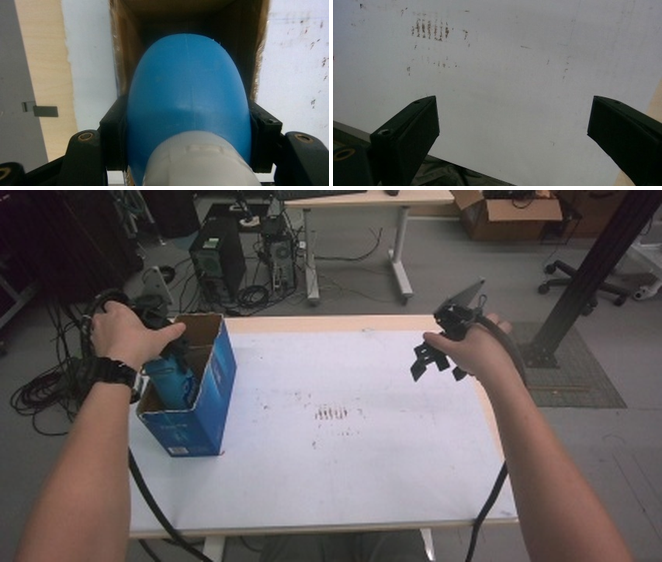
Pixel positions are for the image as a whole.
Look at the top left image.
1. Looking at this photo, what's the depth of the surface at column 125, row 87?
12 centimeters
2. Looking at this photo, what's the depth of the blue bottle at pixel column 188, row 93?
7 centimeters
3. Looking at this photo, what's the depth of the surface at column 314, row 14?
26 centimeters
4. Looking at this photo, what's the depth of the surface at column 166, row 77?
8 centimeters
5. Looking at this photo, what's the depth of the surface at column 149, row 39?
27 centimeters
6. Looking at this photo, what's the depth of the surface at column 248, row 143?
8 centimeters
